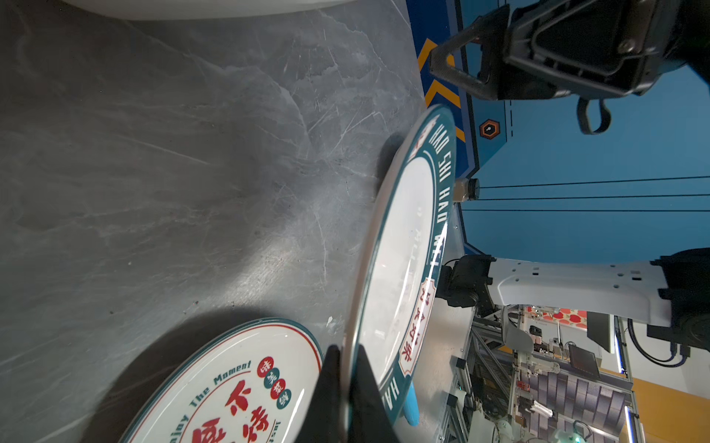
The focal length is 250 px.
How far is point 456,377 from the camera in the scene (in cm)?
81.6

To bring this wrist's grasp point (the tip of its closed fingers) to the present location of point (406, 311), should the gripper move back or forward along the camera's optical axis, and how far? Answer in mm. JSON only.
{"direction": "forward", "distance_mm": 83}

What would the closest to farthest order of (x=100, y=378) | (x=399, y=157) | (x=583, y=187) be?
1. (x=399, y=157)
2. (x=100, y=378)
3. (x=583, y=187)

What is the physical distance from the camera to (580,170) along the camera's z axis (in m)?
0.549

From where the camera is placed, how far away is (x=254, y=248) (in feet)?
0.794

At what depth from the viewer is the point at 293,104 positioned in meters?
0.274

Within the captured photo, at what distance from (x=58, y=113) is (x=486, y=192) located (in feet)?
2.546

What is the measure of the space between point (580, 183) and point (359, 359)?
724 millimetres

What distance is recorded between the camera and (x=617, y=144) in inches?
19.48

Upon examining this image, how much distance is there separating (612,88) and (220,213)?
0.279 meters

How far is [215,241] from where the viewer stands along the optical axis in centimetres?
21.4

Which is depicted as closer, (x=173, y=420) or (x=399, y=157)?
(x=399, y=157)

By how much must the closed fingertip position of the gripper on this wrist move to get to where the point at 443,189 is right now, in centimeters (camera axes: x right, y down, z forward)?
(7.2, -7.0, 8.8)

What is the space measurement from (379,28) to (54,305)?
18.95 inches

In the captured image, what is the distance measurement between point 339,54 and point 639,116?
0.566 metres

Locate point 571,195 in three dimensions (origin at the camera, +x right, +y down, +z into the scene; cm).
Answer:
(53.1, -4.9, 58.4)

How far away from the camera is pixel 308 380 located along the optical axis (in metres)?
0.287

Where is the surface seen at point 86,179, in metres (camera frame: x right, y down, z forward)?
(-0.160, -0.022, 0.154)

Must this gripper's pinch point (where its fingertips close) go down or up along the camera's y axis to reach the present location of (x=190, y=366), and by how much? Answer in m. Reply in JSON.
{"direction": "down", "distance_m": 0.050}

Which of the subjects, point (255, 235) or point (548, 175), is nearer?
point (255, 235)

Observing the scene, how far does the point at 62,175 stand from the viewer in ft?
0.479

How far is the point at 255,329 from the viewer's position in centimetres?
22.3

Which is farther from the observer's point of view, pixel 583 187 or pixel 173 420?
pixel 583 187

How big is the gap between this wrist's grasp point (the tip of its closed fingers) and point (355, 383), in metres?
0.024

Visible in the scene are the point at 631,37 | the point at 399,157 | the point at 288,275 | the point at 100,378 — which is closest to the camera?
the point at 399,157

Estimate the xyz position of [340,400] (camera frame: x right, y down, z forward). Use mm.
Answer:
(-1, 46, 66)

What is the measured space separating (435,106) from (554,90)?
0.136 m
